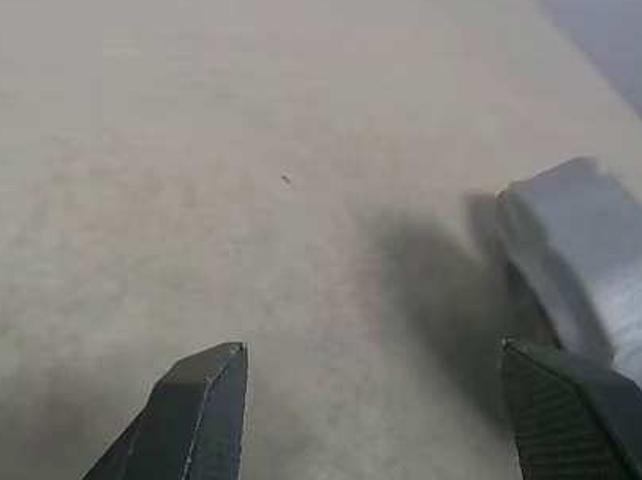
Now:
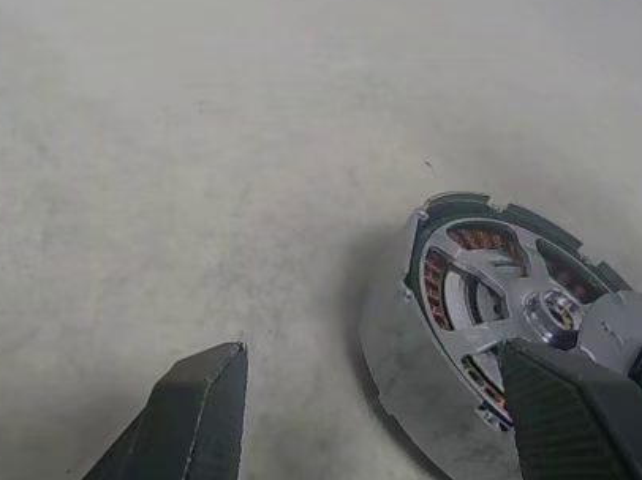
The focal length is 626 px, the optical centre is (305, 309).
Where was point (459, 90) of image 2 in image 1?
[351, 101]
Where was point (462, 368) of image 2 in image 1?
moved
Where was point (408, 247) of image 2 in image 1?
moved
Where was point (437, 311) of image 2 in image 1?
moved
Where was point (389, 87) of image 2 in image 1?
[278, 90]
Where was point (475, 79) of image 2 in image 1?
[369, 92]
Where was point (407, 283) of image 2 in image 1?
moved
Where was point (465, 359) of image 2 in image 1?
moved
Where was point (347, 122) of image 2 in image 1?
[226, 121]
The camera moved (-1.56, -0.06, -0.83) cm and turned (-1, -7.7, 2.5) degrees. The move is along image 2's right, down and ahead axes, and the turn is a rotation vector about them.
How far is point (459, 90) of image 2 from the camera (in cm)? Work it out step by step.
Match in image 1: (351, 101)
Lens distortion: small
Corrected for the turn = (351, 101) rotated by (1, 7.7, -2.5) degrees = (428, 81)
Shift in x = 428 − 459 = -31 px
Pixels from centre = 428 − 305 = 123 px
Depth = (focal length × move right − pixels from centre × move ahead) ÷ shift = (626 × (-1.56) − 123 × (-0.83)) ÷ (-31) = (-976.56 − (-102.09)) ÷ (-31) = -874.47 ÷ (-31) = 28.2 cm
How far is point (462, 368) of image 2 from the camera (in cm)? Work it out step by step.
Match in image 1: it moved, so can't triangulate
Estimated depth ≈ 13.1 cm
